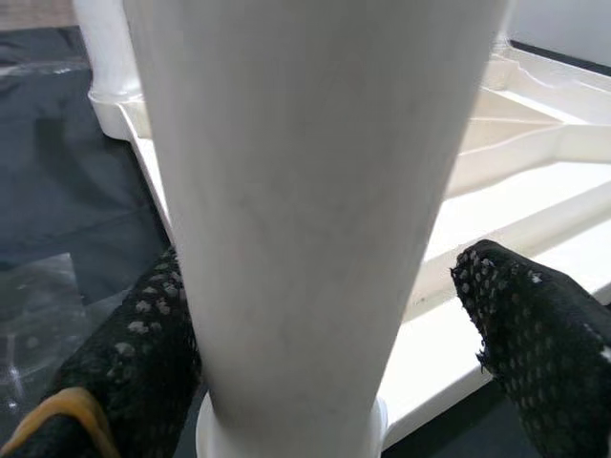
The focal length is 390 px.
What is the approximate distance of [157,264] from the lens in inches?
3.10

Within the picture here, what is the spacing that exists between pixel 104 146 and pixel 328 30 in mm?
348

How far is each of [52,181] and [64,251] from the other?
87mm

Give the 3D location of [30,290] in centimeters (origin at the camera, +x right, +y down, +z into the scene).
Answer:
(-15.1, 3.5, 20.5)

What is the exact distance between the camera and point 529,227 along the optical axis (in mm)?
200

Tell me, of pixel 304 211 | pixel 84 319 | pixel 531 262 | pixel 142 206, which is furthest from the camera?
pixel 142 206

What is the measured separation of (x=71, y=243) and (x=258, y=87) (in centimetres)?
24.3

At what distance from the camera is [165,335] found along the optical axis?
63mm

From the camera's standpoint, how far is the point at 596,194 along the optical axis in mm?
221

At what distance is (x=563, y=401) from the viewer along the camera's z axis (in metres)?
0.061

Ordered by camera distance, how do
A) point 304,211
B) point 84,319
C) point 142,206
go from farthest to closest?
point 142,206 → point 84,319 → point 304,211

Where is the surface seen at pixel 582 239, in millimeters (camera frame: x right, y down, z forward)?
(160, 8, 224)

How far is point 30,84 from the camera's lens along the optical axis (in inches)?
16.70

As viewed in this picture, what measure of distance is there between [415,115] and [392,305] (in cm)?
3.1

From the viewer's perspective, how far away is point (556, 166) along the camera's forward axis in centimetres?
30.3

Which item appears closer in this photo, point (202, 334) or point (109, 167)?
point (202, 334)

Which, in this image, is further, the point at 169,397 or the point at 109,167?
the point at 109,167

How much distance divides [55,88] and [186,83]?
0.477 metres

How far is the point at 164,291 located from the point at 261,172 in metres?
0.036

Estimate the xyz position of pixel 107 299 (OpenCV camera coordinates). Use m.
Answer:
(-0.108, 0.040, 0.204)

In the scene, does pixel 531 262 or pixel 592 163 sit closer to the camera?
pixel 531 262

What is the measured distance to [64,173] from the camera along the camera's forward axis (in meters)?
0.295

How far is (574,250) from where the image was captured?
21.5 centimetres
